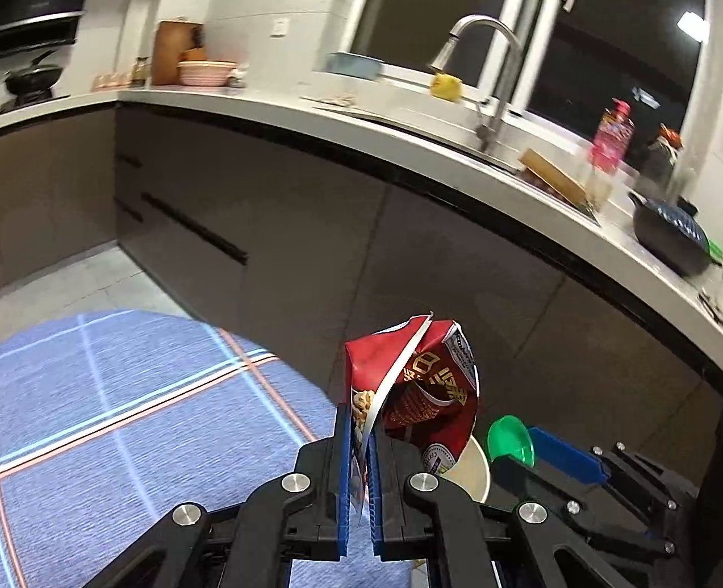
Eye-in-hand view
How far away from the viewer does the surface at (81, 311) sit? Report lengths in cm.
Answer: It's roughly 105.2cm from the lens.
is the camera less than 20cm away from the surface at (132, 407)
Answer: nope
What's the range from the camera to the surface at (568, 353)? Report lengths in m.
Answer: Around 0.507m.
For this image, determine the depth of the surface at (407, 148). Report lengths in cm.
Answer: The depth is 54.5cm.
